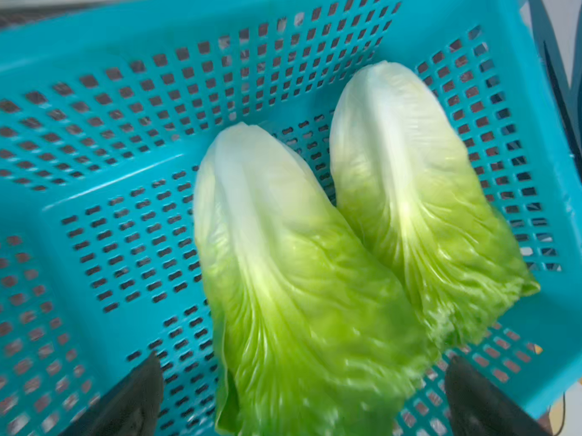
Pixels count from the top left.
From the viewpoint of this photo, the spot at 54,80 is 12.1 centimeters away.
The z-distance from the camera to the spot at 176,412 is 21.4 centimeters.
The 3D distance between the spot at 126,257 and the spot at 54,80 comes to 11.9 centimeters.
